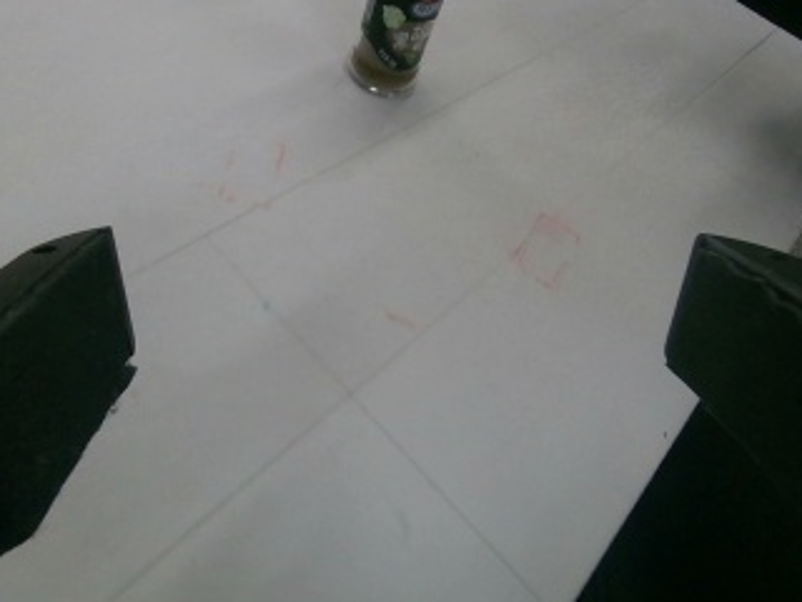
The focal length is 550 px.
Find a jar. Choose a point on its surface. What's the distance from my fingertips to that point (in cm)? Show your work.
Where the fingertips would meet: at (390, 277), depth ≈ 10.8 cm
Jar: at (397, 48), depth ≈ 28.4 cm
Forward = object depth - fingertip depth = 28.4 - 10.8 = 17.6 cm
Right of the fingertips ≈ 1.2 cm
Down from the fingertips ≈ -12.8 cm
Straight-line distance = sqrt(forward^2 + right^2 + down^2) = sqrt(17.6^2 + 1.2^2 + (-12.8)^2) = 21.8 cm
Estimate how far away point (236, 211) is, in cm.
24.2
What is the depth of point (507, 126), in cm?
32.4
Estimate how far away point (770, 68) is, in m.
0.46
